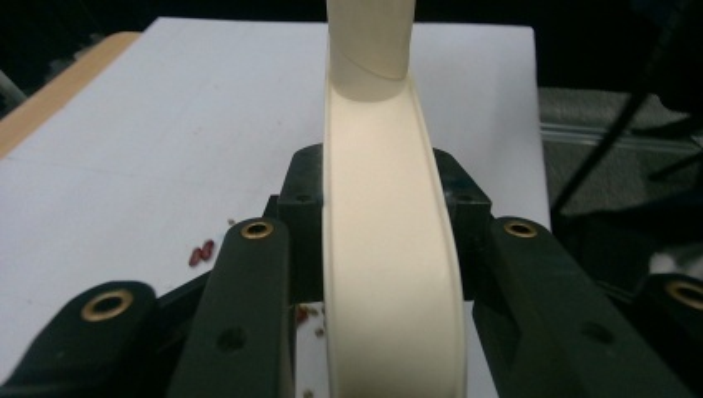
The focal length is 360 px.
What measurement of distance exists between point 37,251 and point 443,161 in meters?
0.327

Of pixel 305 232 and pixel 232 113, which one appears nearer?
pixel 305 232

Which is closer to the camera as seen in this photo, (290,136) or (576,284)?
(576,284)

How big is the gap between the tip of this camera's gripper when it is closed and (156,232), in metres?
0.234

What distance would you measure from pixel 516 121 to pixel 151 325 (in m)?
0.332

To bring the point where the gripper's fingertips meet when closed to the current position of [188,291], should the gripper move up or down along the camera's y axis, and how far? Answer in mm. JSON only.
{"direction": "down", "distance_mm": 23}

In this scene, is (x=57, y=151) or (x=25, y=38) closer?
(x=57, y=151)

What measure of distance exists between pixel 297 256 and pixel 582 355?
5.7 cm

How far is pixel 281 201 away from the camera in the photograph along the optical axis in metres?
0.081

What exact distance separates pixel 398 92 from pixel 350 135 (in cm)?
2.2

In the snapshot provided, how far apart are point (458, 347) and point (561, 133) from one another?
56.87 inches

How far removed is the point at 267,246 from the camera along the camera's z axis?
0.233 feet

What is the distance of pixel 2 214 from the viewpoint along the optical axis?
0.998ft

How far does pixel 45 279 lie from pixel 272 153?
0.193 meters

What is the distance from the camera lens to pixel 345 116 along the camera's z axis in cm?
9.7

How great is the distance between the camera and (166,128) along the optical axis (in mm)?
360

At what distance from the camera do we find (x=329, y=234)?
0.248 ft

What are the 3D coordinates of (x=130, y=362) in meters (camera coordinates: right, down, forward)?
(-0.033, 0.024, 0.054)

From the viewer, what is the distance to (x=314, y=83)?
38.6 cm

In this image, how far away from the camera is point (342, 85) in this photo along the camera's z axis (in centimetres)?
10.0

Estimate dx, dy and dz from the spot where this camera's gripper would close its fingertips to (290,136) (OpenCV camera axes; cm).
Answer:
(-6.1, -5.4, 22.7)

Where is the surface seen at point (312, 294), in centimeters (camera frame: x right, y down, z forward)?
(-0.9, 2.3, 8.7)

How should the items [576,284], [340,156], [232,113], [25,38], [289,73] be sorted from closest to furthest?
1. [576,284]
2. [340,156]
3. [232,113]
4. [289,73]
5. [25,38]

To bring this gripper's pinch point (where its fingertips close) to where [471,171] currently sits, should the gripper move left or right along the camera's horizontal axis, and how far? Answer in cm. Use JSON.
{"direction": "right", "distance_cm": 9.2}

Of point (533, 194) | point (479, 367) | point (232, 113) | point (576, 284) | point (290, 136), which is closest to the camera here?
point (576, 284)

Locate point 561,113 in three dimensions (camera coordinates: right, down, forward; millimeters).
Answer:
(786, -323, 1343)

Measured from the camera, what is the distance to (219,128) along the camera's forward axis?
1.156ft
